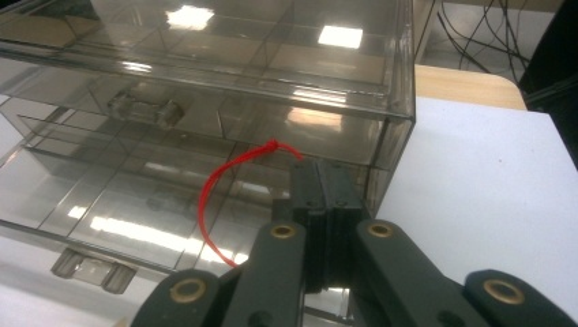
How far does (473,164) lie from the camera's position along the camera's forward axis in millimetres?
227

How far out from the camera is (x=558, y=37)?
33.64 inches

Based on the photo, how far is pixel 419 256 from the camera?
0.061 m

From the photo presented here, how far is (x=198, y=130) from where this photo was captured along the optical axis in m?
0.144

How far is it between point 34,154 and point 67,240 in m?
0.114

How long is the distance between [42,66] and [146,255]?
115mm

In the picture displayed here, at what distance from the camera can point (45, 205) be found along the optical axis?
20.6cm

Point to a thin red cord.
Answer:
[203,200]

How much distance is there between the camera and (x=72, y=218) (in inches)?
7.84

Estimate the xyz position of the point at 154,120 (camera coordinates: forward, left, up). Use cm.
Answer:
(13.6, 6.2, 2.0)

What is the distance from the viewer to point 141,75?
125 mm

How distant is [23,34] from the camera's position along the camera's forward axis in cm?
16.8

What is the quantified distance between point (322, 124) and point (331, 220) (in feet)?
0.174

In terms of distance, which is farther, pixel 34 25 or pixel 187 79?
pixel 34 25

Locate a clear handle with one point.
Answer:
(142, 111)

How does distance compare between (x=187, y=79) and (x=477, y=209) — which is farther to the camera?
(x=477, y=209)

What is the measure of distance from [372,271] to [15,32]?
0.221 m

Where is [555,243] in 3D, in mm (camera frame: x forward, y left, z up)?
(185, -168, -50)

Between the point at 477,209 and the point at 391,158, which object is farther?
the point at 477,209
